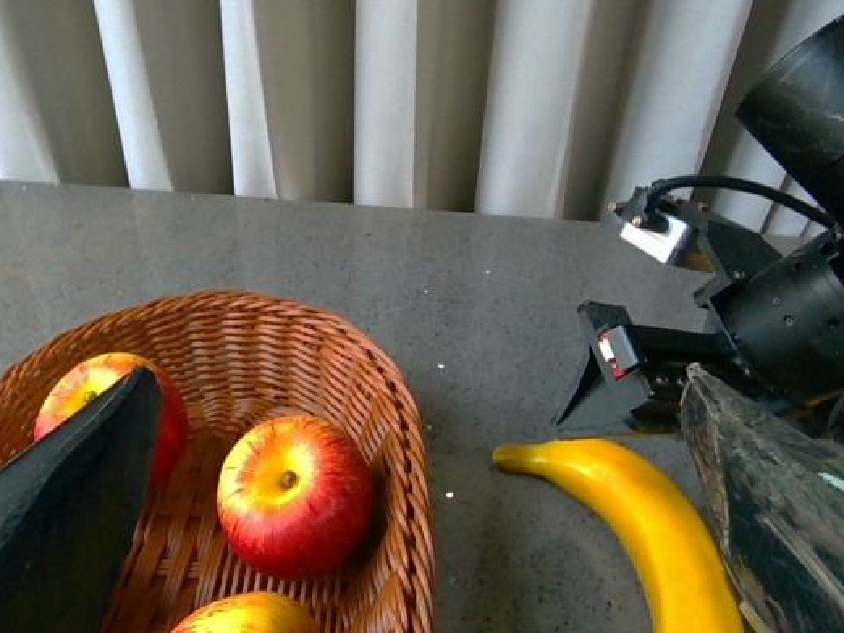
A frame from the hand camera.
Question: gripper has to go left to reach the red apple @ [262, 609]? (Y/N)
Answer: Y

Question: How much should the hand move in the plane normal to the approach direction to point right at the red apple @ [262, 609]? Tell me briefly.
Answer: Move the gripper 1.7 inches left and 6.0 inches down.

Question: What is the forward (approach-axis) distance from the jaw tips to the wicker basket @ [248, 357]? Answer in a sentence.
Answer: The approach-axis offset between the TCP and the wicker basket is 9.7 inches.

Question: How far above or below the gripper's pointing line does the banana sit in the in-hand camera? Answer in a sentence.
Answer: In the end effector frame, the vertical misalignment between the approach axis and the banana is 7.9 inches down.

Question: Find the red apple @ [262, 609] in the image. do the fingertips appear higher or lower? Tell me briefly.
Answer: The fingertips are higher in the image.

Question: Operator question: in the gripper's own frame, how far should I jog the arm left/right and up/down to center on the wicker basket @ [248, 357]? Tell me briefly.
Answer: The gripper should go 3.1 inches left and 7.6 inches down.

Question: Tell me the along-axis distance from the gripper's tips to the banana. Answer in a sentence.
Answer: Along the gripper's pointing direction, the banana lies ahead of the fingertips by 5.0 inches.

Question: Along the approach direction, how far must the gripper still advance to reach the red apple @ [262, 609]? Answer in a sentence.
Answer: The gripper's remaining advance to be level with the red apple @ [262, 609] is 2.2 inches.

